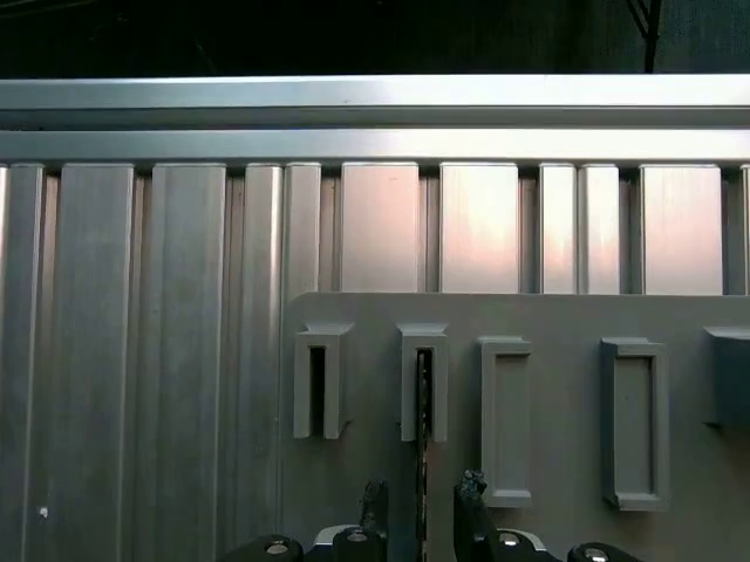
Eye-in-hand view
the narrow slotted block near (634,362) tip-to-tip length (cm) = 6.0
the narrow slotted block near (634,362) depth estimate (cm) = 16.6
